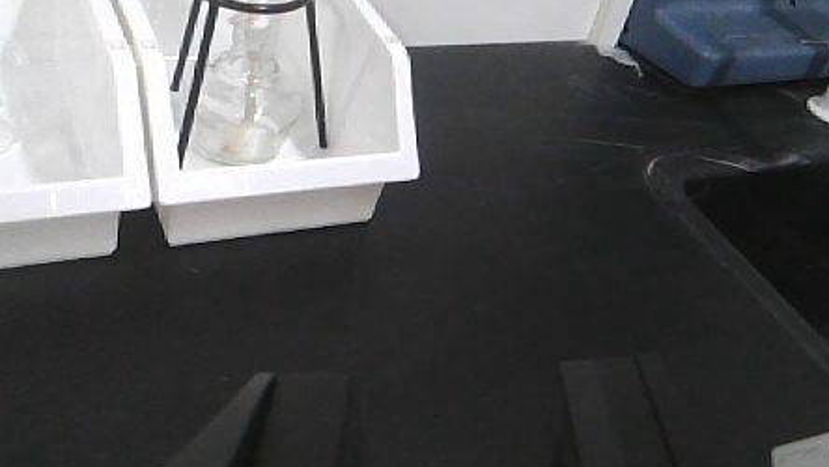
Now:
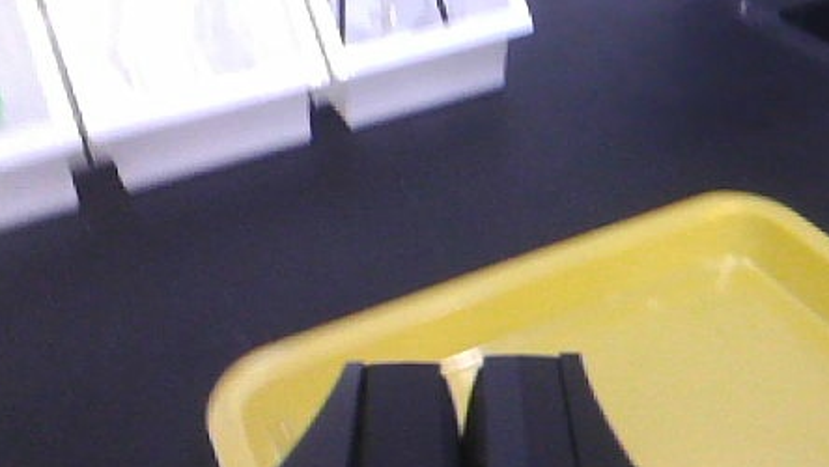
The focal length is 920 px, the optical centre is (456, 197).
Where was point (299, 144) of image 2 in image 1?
[96, 256]
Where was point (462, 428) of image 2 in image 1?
on the gripper
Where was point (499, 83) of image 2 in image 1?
[365, 217]
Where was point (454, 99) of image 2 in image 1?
[307, 232]
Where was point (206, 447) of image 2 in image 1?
out of view
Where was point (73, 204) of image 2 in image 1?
out of view
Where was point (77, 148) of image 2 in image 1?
out of view
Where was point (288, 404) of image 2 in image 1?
out of view
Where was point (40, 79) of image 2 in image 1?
out of view
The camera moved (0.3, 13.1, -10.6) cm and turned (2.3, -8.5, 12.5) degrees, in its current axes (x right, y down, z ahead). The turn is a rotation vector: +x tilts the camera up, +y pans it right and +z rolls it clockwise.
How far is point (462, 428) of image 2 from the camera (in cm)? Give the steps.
In image 1: it moves with the camera, so can't triangulate
Depth ~ 11.0 cm
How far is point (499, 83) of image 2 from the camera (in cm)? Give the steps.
In image 1: (365, 217)
Lens distortion: small
Without the rotation = (365, 217) rotated by (-2.3, 8.5, -12.5) degrees = (511, 258)
Disparity in y = 258 - 83 = 175 px
Pixels from centre = 258 - 197 = 61 px
Depth = (focal length * move down - pixels from centre * move ahead) / disparity = (920 * 13.1 - 61 * (-10.6)) / 175 = (12052 - (-646.6)) / 175 = 12698.6 / 175 = 72.6 cm
